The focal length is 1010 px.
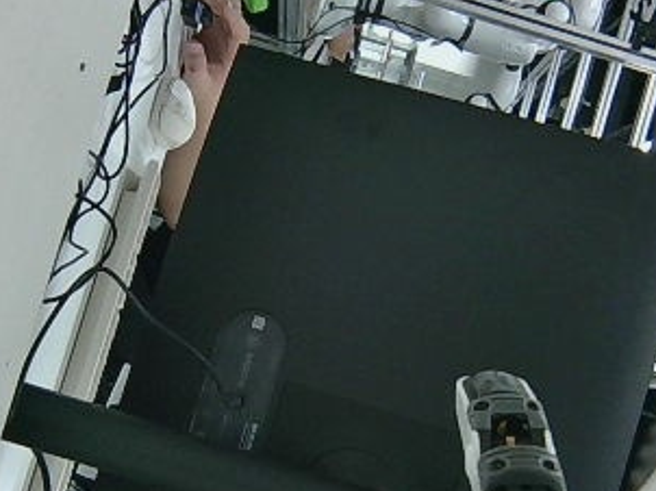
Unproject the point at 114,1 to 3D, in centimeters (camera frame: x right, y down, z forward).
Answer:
(-9.0, -10.2, 43.2)

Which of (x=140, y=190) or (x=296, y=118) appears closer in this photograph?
(x=296, y=118)

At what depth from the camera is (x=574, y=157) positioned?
647mm

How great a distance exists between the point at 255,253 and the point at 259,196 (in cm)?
3.7

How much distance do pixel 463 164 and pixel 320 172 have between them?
3.59 inches

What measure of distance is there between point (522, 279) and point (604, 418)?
0.326 ft

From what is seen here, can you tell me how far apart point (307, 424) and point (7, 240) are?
0.287 m

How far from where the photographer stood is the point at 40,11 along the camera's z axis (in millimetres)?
345

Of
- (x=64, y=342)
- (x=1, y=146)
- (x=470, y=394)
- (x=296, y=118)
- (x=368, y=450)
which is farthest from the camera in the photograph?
(x=64, y=342)

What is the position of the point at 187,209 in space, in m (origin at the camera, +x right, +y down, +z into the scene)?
(-0.090, -0.023, 0.653)

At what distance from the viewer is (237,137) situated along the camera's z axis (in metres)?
0.659

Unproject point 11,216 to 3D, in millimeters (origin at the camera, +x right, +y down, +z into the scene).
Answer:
(-117, -11, 375)

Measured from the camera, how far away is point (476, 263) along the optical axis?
0.634 meters

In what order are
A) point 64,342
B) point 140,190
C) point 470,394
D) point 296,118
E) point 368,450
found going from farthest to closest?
point 140,190, point 64,342, point 296,118, point 368,450, point 470,394

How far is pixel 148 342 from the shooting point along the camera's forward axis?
25.12 inches

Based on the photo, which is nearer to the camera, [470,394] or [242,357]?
[470,394]

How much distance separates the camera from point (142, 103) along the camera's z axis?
931 millimetres

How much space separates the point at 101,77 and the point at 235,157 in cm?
21.5

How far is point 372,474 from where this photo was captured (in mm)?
609

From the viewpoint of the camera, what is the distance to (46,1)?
0.350 meters

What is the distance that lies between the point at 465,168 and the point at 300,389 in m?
0.175

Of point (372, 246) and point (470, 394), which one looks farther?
point (372, 246)

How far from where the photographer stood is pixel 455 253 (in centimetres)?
63.6
